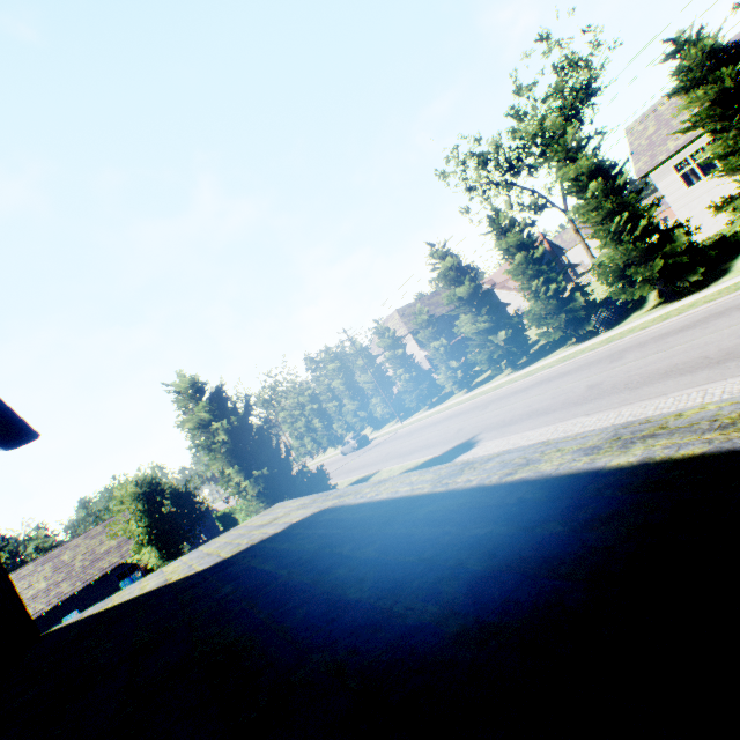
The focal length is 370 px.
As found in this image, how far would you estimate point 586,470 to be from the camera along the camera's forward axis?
250 cm

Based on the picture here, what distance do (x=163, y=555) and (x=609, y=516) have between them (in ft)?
76.5

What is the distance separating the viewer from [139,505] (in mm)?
19812

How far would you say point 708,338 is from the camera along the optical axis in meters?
12.5

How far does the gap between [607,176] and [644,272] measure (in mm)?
5653

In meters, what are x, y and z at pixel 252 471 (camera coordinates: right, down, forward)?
(-5.71, 4.92, 18.00)

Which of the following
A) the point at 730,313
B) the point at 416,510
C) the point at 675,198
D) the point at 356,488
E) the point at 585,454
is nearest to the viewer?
the point at 585,454

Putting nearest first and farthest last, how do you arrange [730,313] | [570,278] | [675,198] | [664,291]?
[730,313], [664,291], [675,198], [570,278]

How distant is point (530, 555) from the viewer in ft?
5.42

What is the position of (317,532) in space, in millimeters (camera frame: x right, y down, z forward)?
(-610, 1885, 4293)

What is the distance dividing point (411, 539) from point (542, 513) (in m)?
0.94

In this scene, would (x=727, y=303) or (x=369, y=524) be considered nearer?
(x=369, y=524)

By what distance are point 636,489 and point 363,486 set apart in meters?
5.54

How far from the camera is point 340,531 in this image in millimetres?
3828

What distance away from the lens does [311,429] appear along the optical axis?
6050 cm

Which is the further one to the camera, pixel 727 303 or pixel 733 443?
pixel 727 303

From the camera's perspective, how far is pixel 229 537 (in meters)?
7.95

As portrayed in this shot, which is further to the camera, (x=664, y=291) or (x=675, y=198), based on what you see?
(x=675, y=198)

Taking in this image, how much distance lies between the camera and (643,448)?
2469 mm

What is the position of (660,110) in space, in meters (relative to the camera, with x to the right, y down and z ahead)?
(21.66, -19.34, 27.56)

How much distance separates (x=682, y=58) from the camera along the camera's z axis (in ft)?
56.3

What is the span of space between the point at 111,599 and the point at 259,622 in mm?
5534

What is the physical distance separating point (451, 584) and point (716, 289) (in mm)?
22547
